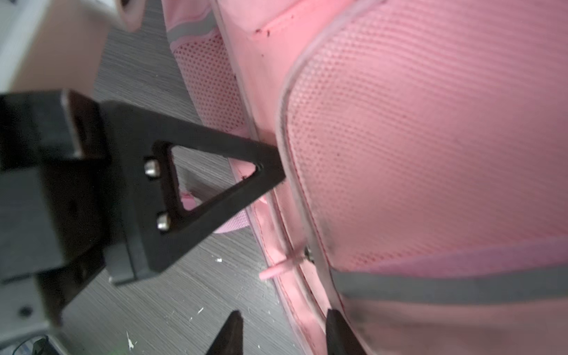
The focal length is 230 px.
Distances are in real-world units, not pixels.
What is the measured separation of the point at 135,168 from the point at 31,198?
0.096 feet

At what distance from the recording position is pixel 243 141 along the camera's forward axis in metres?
0.116

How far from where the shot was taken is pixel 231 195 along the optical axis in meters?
0.111

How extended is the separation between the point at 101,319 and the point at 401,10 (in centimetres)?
42.4

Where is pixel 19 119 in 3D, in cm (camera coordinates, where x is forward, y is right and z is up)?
(7.2, -7.8, 1.6)

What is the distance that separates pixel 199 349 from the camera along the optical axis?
0.780ft

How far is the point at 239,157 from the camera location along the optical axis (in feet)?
0.378

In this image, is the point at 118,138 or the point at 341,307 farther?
the point at 341,307

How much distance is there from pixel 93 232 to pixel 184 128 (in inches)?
1.91

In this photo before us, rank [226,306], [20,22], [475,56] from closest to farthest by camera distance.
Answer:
1. [475,56]
2. [20,22]
3. [226,306]

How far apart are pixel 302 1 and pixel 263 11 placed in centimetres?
1.4

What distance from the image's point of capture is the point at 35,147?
0.073 meters

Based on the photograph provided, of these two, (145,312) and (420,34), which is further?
(145,312)

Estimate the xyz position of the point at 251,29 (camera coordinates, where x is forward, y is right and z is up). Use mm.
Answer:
(84, -11, 48)

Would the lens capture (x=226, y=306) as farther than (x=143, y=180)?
Yes

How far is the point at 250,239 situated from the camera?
21.0 centimetres

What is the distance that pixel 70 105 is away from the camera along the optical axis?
75 mm

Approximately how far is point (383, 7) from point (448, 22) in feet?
0.056

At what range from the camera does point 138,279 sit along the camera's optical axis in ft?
0.299

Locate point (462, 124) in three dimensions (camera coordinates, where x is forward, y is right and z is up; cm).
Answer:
(6.6, 5.0, 1.4)

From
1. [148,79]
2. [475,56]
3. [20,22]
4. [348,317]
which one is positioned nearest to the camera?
[475,56]

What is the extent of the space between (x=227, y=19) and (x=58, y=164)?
73mm

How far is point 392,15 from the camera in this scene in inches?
2.53
